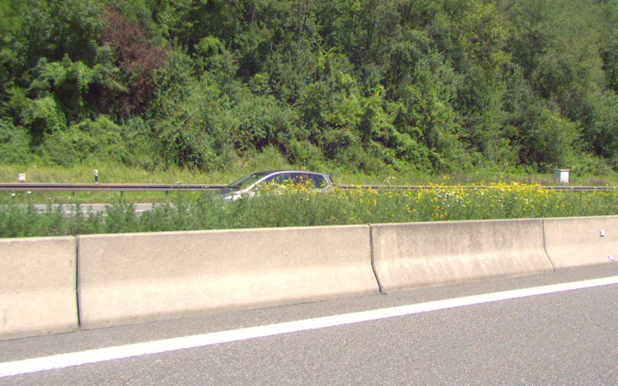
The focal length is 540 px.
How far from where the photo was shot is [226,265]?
5.85 metres

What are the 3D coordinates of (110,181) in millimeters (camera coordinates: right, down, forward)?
(-8571, -476, 23042)

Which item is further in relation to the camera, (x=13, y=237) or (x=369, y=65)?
(x=369, y=65)

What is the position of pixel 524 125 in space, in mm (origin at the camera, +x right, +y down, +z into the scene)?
(21164, -6430, 53327)

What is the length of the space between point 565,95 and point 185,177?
52853 mm

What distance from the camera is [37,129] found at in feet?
97.8

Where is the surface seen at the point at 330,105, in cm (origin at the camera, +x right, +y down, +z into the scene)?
(167, -659, 4212)

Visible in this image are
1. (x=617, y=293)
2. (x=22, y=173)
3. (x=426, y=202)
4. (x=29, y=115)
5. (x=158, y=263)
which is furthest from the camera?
(x=29, y=115)

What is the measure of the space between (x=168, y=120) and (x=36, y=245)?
2896cm

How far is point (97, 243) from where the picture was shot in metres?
5.14

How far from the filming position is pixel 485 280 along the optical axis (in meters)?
7.54

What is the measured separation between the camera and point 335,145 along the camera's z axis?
4110 cm

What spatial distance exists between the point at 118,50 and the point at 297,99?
1513 centimetres

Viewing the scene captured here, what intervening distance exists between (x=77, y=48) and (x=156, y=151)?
24.8 ft

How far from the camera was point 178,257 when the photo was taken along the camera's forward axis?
5531 millimetres

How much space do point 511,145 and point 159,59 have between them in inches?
1323

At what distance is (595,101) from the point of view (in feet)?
194

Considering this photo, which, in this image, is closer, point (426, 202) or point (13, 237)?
point (13, 237)

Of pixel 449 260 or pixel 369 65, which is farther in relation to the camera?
pixel 369 65

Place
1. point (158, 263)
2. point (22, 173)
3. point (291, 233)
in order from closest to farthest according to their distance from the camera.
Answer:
point (158, 263) → point (291, 233) → point (22, 173)

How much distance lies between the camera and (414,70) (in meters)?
48.3

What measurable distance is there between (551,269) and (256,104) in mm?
31615

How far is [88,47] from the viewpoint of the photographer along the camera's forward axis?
31.5 m
